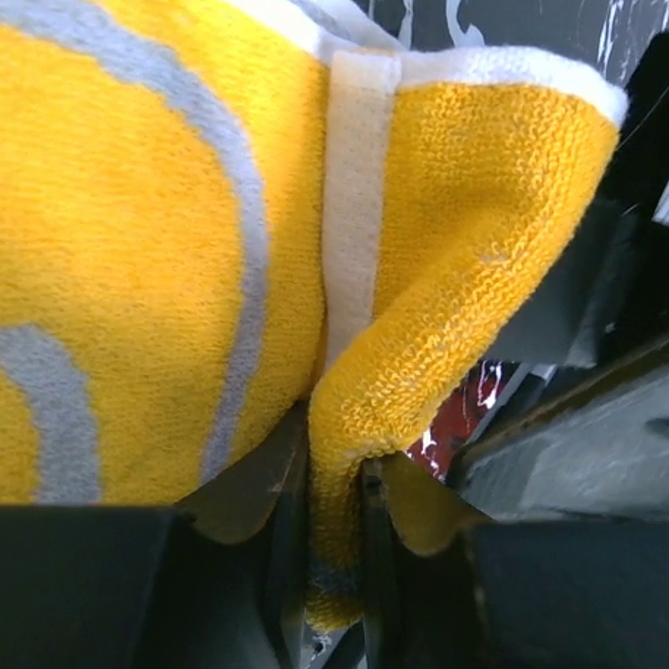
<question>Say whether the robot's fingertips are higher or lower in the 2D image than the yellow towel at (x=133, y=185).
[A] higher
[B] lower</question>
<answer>B</answer>
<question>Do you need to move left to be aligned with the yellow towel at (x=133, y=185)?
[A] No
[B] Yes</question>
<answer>B</answer>
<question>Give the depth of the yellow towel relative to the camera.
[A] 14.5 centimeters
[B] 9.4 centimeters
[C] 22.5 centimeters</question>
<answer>B</answer>
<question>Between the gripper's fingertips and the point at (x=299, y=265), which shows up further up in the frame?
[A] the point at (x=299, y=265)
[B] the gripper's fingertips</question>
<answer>A</answer>
